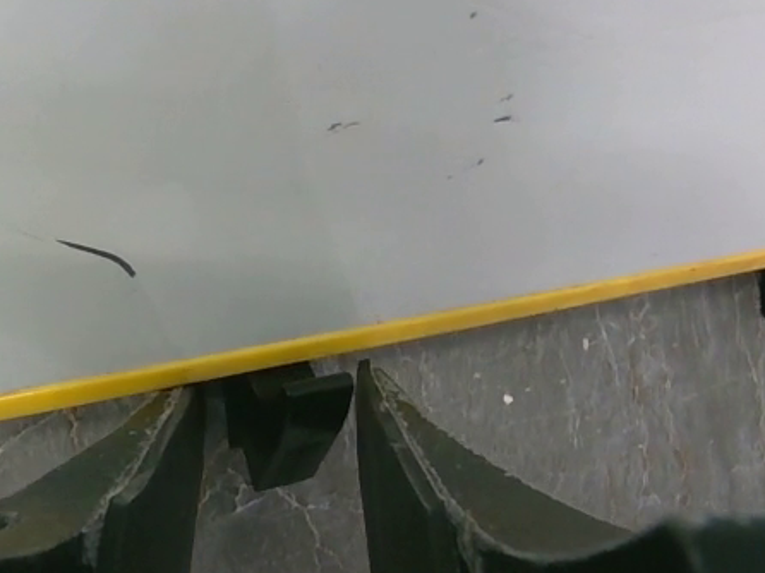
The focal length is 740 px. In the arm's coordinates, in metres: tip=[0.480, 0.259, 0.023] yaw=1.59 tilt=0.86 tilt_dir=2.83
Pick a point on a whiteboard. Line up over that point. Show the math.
Whiteboard: at (386, 100)
Where the gripper would land: (276, 375)
Error right in the image ≈ 0.007 m
Error up in the image ≈ 0.050 m
Image right, in the arm's axes = (cos(yaw), sin(yaw)) = (cos(1.59), sin(1.59)) = (-0.019, 1.000)
Image up, in the arm's axes = (-sin(yaw), cos(yaw)) = (-1.000, -0.019)
Move = error right · image right + error up · image up = 0.007 · (-0.019, 1.000) + 0.050 · (-1.000, -0.019) = (-0.050, 0.006) m
Target = tip + move = (0.480, 0.259) + (-0.050, 0.006) = (0.430, 0.265) m
Length of the move = √((-0.050)² + 0.006²) = 0.050 m
Lined up already (within 0.02 m)? 0.050 ≥ 0.02, so no
